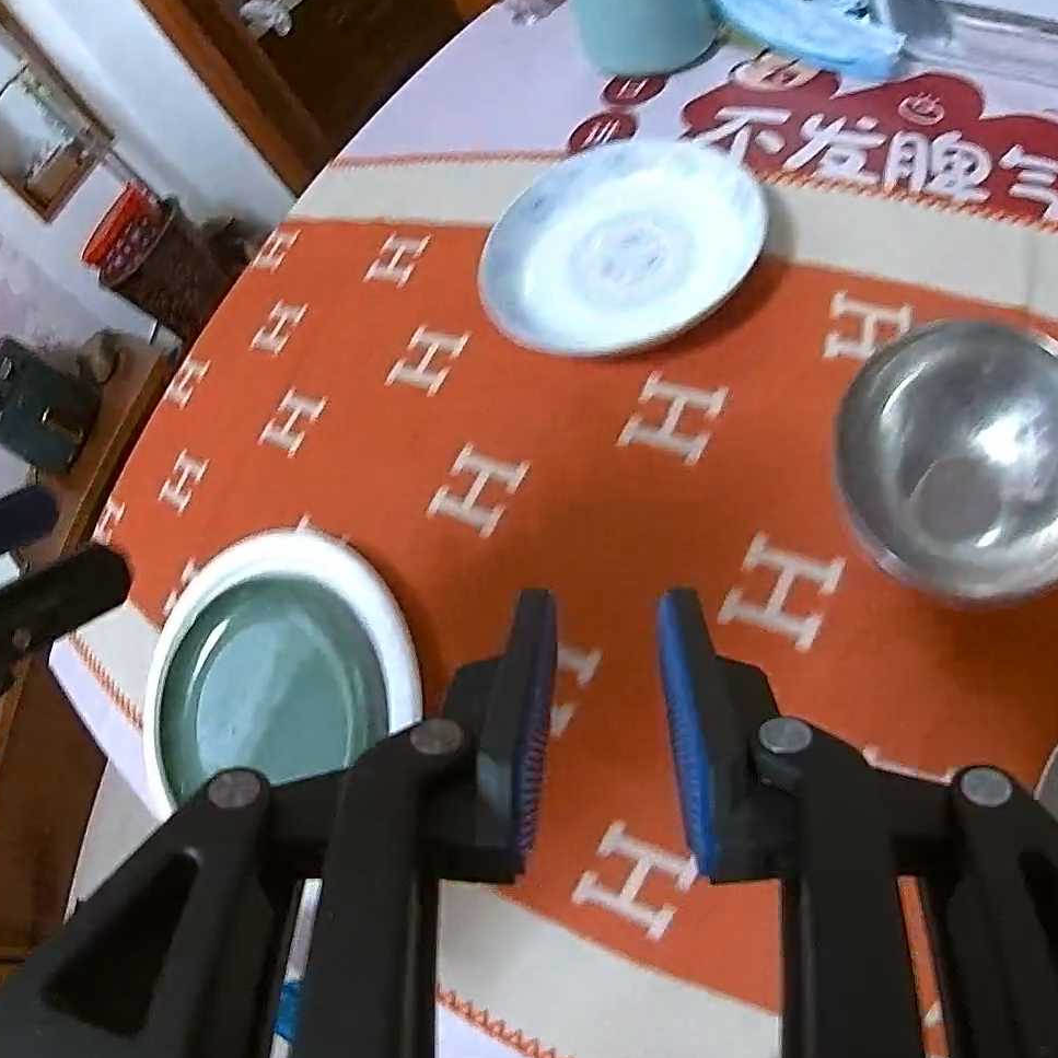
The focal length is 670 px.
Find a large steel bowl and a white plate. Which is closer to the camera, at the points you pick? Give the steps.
Large steel bowl: pixel (976, 452), depth: about 25.7 cm
White plate: pixel (630, 240), depth: about 41.4 cm
Depths: 25.7 < 41.4
Answer: large steel bowl
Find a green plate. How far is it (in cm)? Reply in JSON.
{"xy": [271, 674], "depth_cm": 34.1}
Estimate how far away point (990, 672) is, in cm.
24.4
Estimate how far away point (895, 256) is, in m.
0.358
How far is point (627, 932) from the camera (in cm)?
23.4
